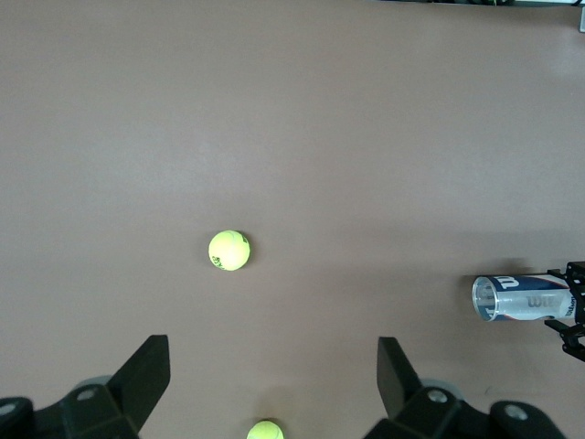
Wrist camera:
Operator: What's the approach-axis offset to the tennis ball at (228, 246) from the fingertips in cm?
Robot: Approximately 41.8cm
Operator: Left or right: which way must the jaws travel to line up with the tennis ball at (228, 246)?
Robot: Left
